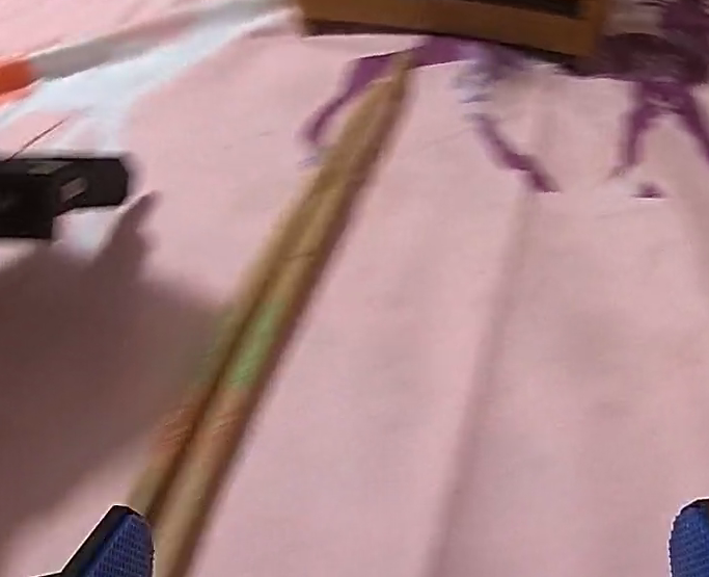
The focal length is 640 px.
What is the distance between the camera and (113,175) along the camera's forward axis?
8.12 inches

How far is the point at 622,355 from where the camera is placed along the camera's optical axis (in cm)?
14.9

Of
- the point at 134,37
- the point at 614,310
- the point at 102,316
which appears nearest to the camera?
the point at 614,310

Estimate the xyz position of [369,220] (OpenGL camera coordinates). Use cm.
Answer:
(0.4, 2.1, -19.4)

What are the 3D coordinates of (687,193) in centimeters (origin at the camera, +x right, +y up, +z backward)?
(10.6, 3.2, -18.3)

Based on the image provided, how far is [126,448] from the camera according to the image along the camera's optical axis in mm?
152

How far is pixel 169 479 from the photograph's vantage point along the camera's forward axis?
144 millimetres

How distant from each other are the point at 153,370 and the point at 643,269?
5.43 inches

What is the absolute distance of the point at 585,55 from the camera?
0.789 feet

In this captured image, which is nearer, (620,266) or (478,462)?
(478,462)

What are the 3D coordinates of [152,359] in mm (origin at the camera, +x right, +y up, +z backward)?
(-56, -19, -170)

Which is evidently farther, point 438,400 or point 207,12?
point 207,12

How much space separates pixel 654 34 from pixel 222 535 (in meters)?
0.271

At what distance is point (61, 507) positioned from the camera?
0.470 ft

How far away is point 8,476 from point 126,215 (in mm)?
100

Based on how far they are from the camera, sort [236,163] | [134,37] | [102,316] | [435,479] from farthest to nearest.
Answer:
[134,37], [236,163], [102,316], [435,479]

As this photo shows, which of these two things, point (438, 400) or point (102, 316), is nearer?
point (438, 400)

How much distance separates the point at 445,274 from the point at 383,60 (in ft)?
0.399

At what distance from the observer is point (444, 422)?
0.145 metres

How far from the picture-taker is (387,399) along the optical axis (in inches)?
5.99

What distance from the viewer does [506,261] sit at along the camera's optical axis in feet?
0.573

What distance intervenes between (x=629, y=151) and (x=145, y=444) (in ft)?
0.575

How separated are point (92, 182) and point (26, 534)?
0.365 feet
